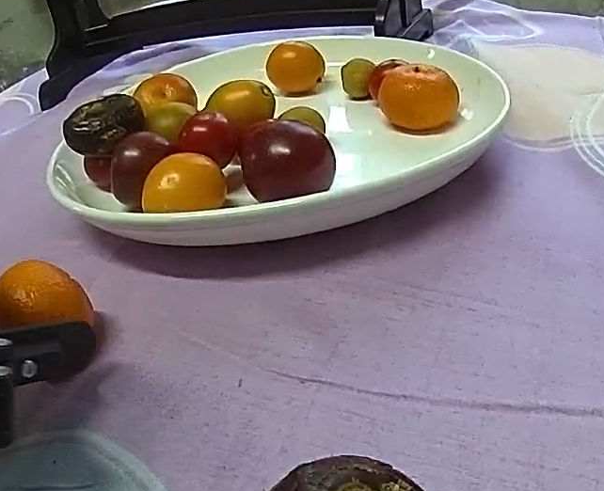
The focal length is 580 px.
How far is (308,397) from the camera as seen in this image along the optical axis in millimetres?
185

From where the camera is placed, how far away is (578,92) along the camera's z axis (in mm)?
340

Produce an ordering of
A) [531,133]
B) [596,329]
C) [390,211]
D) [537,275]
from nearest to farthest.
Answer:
[596,329] < [537,275] < [390,211] < [531,133]

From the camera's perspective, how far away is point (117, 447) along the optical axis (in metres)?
0.180

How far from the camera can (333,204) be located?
221 mm

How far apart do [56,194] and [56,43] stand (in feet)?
1.224

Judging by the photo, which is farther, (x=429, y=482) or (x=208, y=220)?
(x=208, y=220)

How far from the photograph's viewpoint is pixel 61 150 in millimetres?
324

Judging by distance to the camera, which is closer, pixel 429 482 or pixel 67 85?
pixel 429 482

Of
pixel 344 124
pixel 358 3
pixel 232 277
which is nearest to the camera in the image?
pixel 232 277

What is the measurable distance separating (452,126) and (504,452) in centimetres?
21.0

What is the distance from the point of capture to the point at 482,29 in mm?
478

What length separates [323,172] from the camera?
25.1 centimetres

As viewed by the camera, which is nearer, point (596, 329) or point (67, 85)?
point (596, 329)

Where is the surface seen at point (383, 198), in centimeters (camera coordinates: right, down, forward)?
(3.2, -1.9, 23.1)

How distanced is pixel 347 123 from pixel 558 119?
0.411ft

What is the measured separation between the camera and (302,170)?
0.247 metres

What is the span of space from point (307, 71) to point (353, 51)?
0.044 m

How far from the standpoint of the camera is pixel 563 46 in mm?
408

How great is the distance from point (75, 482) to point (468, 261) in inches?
6.68

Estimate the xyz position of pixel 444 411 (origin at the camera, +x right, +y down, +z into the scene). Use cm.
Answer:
(4.5, 5.1, 17.2)

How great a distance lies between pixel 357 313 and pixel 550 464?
0.299 ft

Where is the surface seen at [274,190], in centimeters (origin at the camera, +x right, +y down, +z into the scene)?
(-1.2, -2.4, 25.1)
